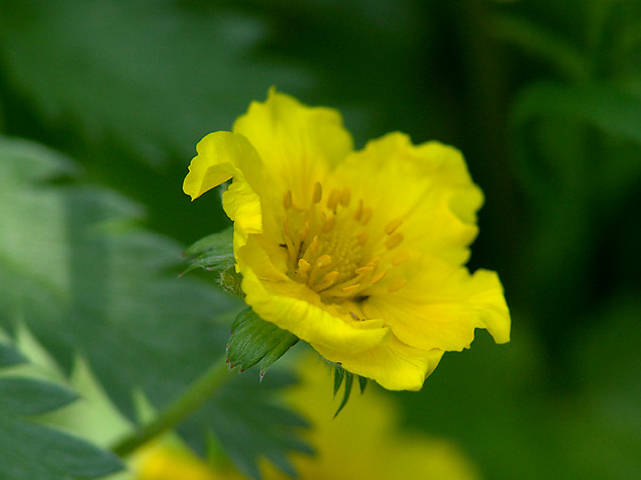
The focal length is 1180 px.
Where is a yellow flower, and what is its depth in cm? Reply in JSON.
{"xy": [353, 238], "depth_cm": 8.3}
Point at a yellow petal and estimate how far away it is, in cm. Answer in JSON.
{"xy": [302, 307], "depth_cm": 7.1}
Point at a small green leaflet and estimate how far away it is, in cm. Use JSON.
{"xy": [256, 342], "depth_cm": 7.3}
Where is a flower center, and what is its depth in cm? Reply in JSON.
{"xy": [340, 246], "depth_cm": 8.3}
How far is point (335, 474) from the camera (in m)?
0.116
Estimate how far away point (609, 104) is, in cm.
9.4
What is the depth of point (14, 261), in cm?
9.2
